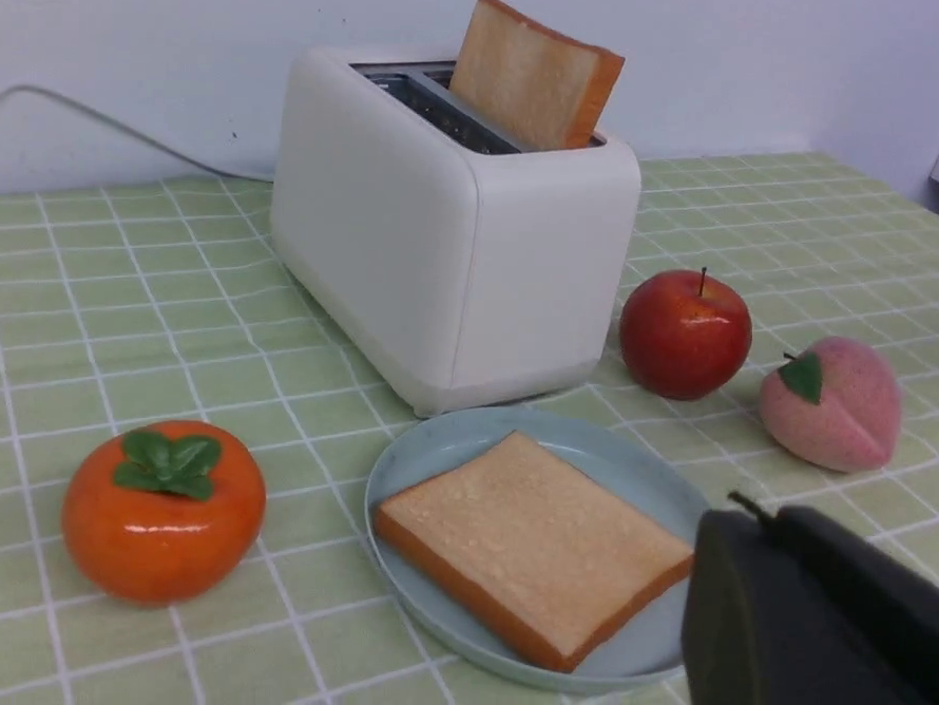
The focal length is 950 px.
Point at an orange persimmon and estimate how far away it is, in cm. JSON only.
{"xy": [165, 497], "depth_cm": 40.1}
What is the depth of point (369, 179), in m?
0.544
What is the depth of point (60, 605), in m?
0.418
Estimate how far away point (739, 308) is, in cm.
60.2
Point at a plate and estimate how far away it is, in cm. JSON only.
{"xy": [638, 659], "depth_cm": 43.3}
